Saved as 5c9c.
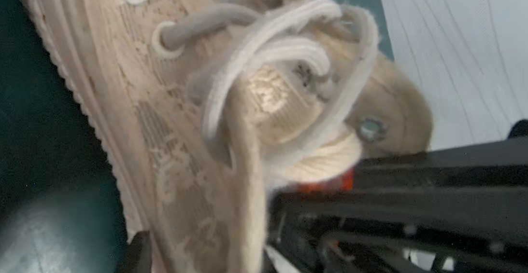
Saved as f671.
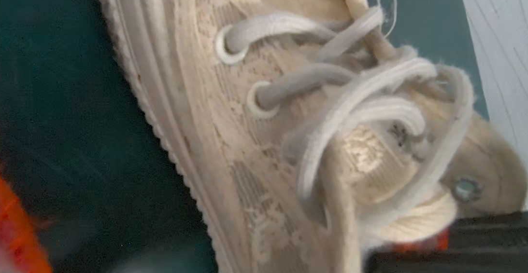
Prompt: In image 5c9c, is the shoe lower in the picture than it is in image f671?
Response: No.

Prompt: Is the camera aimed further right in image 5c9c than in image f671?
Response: Yes.

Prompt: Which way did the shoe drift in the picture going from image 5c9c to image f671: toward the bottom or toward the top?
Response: Toward the bottom.

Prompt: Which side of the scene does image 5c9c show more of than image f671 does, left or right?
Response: Right.

